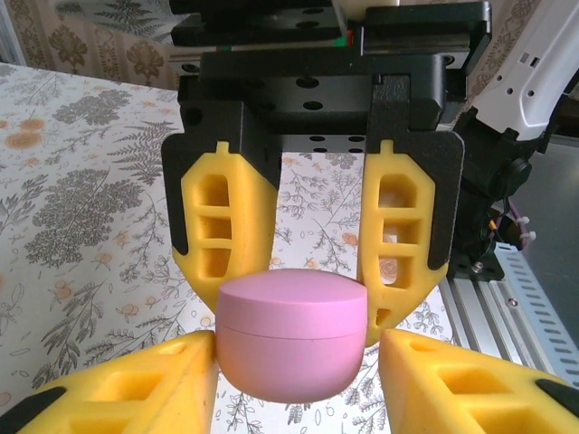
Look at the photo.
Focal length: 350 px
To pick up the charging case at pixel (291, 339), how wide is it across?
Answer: 1.4 inches.
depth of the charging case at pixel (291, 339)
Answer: 3.0 inches.
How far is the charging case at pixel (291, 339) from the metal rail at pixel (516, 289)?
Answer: 16.5 inches.
